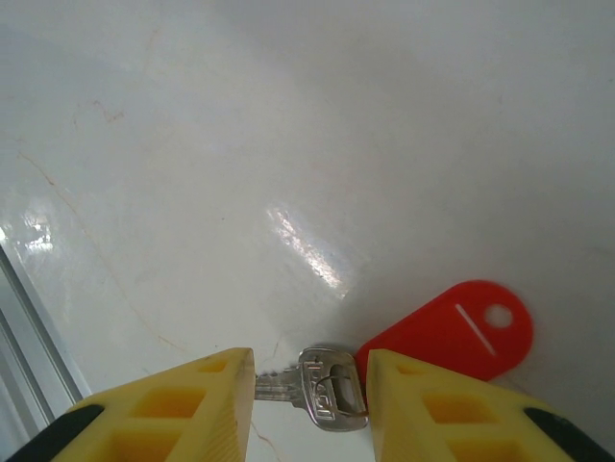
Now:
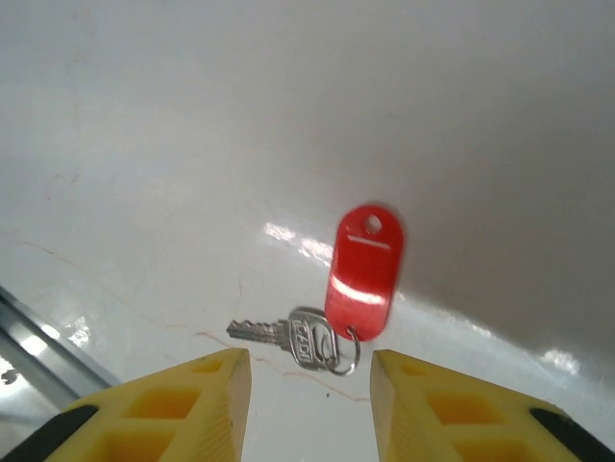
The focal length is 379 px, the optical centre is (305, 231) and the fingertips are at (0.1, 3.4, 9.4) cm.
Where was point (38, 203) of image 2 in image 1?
[60, 122]
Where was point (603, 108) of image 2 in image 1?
out of view
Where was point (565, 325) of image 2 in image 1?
out of view
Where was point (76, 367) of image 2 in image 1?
[33, 322]
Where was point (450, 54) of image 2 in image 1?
out of view
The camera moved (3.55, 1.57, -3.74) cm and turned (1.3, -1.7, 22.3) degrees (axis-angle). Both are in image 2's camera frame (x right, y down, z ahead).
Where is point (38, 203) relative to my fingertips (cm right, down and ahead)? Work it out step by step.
In image 1: (60, 122)
Lens distortion: small
With the camera's turn undone = (60, 122) rotated by (-1.3, 1.7, -22.3) degrees = (56, 229)
Shift in y = 229 - 203 = 26 px
Pixels from centre = 229 - 231 = -2 px
Depth = (focal length * move down - pixels from centre * move ahead) / shift = (379 * 1.57 - (-2) * (-3.74)) / 26 = (595.03 - 7.48) / 26 = 587.55 / 26 = 22.6 cm
Right of the camera: about -16.1 cm
Down from the camera: about -1.7 cm
Offset = (right, down, depth) - fingertips = (-16.1, -1.7, 22.6) - (0.1, 3.4, 9.4) = (-16.2, -5.1, 13.2) cm
Between the fingers? no
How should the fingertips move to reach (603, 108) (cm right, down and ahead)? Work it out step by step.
In image 1: out of view, so can't triangulate
Depth: about 8.9 cm
Right of the camera = (x - centre x) * depth / focal length = (603 - 305) * 8.9 / 379 = 7.0 cm
Down from the camera = (y - centre y) * depth / focal length = (108 - 231) * 8.9 / 379 = -2.9 cm
Offset = (right, down, depth) - fingertips = (7.0, -2.9, 8.9) - (0.1, 3.4, 9.4) = (6.9, -6.3, -0.5) cm
Between the fingers? no
